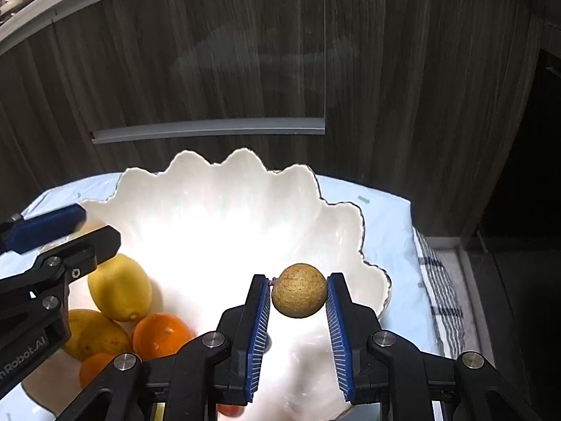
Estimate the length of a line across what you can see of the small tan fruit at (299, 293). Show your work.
Real size ≈ 2.2 cm
Edge pixels: (299, 263), (299, 317)
Size in the image = 317 - 263 = 54 px
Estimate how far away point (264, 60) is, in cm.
48.7
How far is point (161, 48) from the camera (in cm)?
47.0
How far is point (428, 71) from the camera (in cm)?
46.6
